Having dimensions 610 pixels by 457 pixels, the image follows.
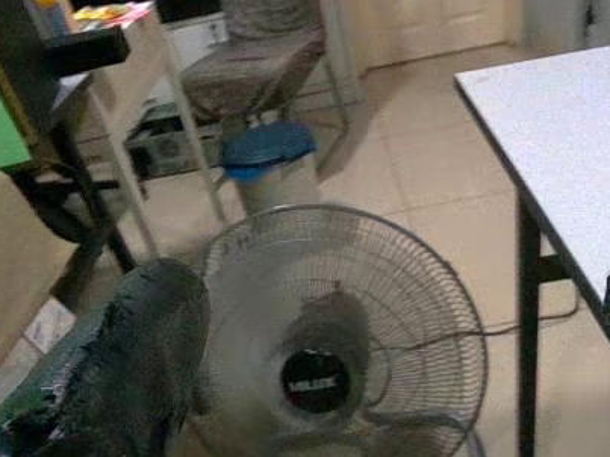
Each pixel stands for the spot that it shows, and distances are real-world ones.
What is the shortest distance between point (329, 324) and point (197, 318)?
0.79 meters

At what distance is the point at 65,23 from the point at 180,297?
1167 mm

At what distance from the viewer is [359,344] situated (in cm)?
85.2

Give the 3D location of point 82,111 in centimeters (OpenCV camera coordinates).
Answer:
(-36.1, -19.2, 104.9)

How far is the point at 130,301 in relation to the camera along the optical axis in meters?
0.08

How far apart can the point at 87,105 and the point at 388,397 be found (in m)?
0.67

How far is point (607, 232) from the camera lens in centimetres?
35.0

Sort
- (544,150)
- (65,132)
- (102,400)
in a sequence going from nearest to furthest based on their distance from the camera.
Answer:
(102,400)
(544,150)
(65,132)

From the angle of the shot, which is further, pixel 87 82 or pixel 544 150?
pixel 87 82

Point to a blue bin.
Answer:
(262, 159)

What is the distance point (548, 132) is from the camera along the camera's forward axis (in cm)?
47.7

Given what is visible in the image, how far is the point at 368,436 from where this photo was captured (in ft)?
2.87

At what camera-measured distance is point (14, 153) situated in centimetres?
70.5

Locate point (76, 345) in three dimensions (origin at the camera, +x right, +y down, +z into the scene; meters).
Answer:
(-0.026, 0.014, 0.074)

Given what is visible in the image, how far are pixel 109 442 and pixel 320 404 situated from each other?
790 mm

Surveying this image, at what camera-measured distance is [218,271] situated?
0.87 metres

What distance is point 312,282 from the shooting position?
0.87m

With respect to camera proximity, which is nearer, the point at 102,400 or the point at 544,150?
the point at 102,400
